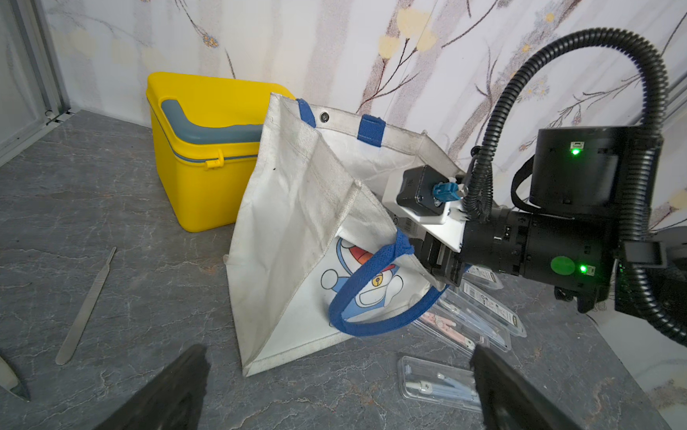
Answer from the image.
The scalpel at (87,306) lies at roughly 0.27 metres from the camera.
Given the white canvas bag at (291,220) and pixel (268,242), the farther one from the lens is pixel (268,242).
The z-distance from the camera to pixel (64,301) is 0.26 metres.
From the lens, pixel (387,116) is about 0.57 metres away.
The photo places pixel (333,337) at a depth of 0.34 metres.
